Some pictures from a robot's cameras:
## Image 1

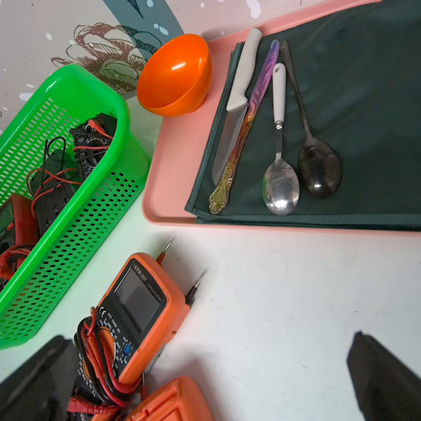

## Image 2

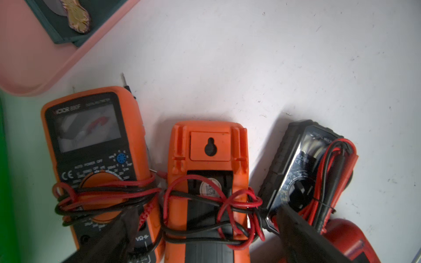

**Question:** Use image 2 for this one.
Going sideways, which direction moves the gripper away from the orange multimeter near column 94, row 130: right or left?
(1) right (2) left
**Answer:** (1)

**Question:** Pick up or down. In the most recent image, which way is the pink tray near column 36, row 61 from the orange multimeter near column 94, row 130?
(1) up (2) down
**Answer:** (1)

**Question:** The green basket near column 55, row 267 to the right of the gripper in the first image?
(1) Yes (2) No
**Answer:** (2)

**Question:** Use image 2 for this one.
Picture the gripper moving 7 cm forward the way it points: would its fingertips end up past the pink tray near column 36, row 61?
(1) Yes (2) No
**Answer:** (2)

